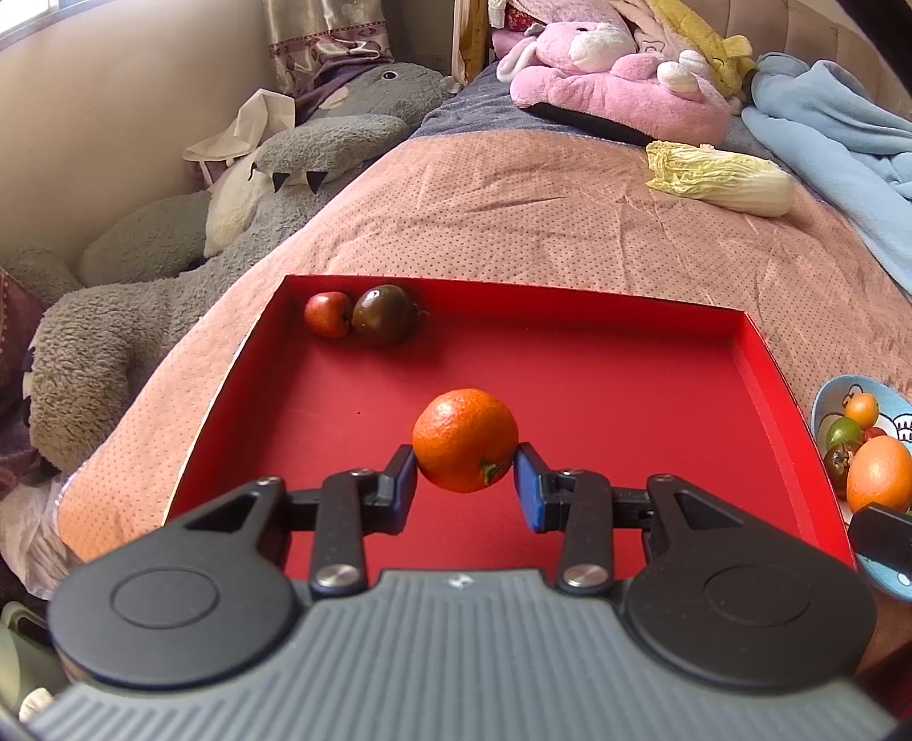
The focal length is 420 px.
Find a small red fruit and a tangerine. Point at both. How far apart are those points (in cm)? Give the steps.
Small red fruit: at (328, 312), depth ≈ 25.0 cm
Tangerine: at (467, 433), depth ≈ 13.4 cm
Difference across the image ≈ 9.8 cm
Depth difference = 25.0 - 13.4 = 11.6 cm
Straight-line distance = √(difference across the image² + depth difference²) = √(9.8² + 11.6²) = 15.2 cm
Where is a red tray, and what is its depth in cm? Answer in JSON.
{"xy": [628, 389], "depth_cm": 24.9}
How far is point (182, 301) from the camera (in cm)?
62.0
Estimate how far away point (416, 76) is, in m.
1.117
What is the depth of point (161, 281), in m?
0.638
